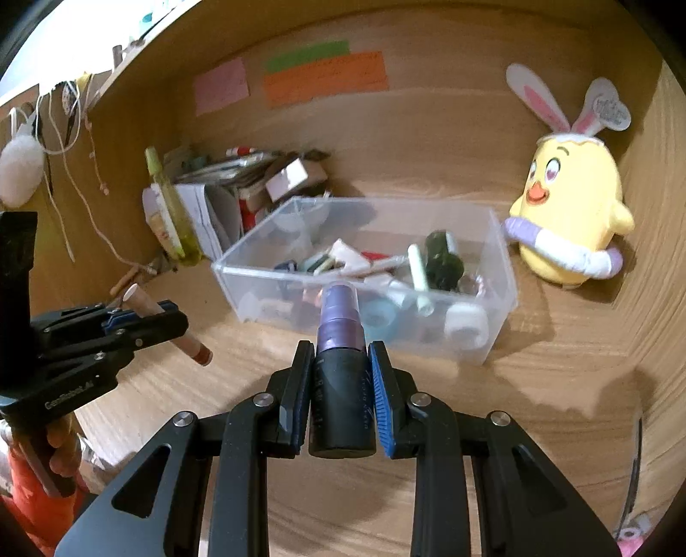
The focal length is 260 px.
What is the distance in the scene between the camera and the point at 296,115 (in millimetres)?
367

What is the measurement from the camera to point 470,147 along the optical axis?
0.999 feet

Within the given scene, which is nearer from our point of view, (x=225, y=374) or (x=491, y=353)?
(x=491, y=353)

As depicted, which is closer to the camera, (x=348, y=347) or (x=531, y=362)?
(x=348, y=347)

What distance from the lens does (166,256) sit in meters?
0.45

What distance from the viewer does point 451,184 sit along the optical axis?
1.150ft

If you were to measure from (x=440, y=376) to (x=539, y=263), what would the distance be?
0.17 metres

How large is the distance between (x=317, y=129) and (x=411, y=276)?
10.89 inches

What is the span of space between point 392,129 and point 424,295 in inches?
11.31

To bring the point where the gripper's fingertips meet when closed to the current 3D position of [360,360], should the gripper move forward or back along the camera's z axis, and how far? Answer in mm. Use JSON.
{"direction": "back", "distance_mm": 25}

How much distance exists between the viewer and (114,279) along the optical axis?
0.39 m

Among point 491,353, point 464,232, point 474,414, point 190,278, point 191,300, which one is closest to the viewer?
point 474,414

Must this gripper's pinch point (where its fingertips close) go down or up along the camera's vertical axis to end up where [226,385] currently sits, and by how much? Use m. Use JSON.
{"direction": "down", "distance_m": 0.057}

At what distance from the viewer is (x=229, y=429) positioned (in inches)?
2.41

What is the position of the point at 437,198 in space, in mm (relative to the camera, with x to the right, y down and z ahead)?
(154, -132, 373)

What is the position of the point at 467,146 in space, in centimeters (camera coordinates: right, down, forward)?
(18.3, -19.5, 30.5)

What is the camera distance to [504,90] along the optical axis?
22.7 cm

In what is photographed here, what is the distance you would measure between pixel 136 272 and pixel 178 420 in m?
0.52

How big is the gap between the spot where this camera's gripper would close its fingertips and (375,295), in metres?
0.07

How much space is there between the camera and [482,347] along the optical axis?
0.591 ft

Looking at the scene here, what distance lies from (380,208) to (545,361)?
24.5 centimetres

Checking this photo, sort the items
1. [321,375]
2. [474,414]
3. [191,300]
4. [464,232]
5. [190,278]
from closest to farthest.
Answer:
[321,375] < [474,414] < [464,232] < [191,300] < [190,278]

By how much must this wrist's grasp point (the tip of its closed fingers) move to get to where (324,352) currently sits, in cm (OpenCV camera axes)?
(-0.7, -0.8, -2.1)

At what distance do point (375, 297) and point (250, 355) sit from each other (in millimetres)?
141

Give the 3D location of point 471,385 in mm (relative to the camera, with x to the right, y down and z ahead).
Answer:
(106, 81, 181)

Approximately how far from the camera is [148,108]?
36.2cm

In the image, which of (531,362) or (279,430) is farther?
(531,362)
